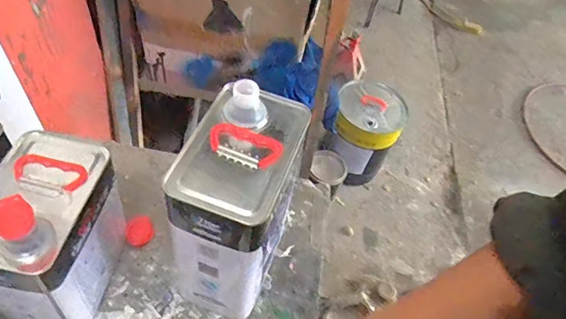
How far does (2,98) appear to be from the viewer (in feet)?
1.904

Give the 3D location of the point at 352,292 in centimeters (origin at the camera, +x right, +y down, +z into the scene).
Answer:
(18.4, 35.2, 115.7)

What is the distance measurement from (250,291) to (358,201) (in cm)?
115.7

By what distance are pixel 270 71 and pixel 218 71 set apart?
121 millimetres

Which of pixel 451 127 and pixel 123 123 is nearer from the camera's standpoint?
pixel 123 123

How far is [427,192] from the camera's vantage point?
1.823 meters

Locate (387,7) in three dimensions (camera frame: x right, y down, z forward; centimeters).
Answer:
(59.8, -87.1, 252.3)

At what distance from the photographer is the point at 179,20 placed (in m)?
0.878

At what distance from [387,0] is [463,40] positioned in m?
0.507

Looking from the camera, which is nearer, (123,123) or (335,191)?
(123,123)

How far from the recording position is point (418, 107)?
212.6 centimetres

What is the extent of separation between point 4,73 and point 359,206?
133.0 centimetres

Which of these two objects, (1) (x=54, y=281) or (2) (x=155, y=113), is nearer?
(1) (x=54, y=281)

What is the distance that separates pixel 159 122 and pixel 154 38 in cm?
56.2

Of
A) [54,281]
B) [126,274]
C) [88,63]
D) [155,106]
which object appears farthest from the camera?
[155,106]

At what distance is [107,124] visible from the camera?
1.028 meters

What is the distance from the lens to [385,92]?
1.659 m

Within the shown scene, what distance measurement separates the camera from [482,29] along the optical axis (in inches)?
101.98

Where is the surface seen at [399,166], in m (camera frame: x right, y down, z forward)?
(0.496, 0.029, 1.861)

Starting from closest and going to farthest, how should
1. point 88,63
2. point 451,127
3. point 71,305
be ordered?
point 71,305 → point 88,63 → point 451,127

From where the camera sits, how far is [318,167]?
66.73 inches

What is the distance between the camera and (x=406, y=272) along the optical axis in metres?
1.581

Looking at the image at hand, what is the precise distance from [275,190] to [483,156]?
5.858ft
